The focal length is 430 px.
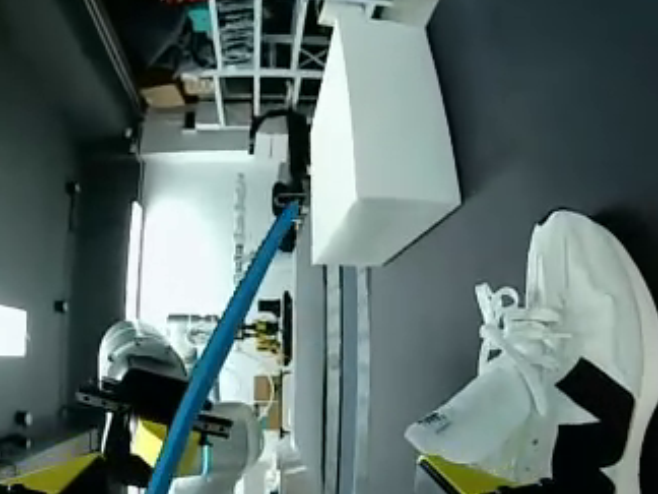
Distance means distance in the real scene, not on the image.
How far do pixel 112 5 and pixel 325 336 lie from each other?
352.9cm

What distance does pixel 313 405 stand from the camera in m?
1.755

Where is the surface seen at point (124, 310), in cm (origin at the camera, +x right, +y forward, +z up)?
(-232.7, 444.8, -68.6)

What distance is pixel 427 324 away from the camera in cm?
63.2

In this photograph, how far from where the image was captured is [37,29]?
9.600 feet

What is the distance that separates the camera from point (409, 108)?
1.807 feet

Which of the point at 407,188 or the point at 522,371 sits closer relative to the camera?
the point at 522,371

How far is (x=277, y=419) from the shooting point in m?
4.213

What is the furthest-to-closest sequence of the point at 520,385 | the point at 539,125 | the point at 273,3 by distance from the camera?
the point at 273,3, the point at 539,125, the point at 520,385

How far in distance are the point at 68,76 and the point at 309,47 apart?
2.552 m

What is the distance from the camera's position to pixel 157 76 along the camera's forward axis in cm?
438.8

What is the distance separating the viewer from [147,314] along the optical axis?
4.412 meters

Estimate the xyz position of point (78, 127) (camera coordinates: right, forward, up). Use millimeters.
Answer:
(-2941, 4389, 1564)

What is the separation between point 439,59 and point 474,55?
0.344ft

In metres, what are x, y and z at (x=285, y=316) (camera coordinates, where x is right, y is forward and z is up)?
(-0.414, 4.022, -0.658)

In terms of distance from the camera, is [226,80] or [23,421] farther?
[226,80]

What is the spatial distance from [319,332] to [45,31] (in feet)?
12.360

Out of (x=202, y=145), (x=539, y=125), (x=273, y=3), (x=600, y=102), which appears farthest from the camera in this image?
(x=202, y=145)

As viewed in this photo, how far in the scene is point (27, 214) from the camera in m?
3.449

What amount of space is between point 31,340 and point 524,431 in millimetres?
4516

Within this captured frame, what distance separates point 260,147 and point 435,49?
340.0cm

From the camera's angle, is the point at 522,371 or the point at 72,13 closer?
the point at 522,371

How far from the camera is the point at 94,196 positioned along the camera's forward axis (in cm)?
464.7
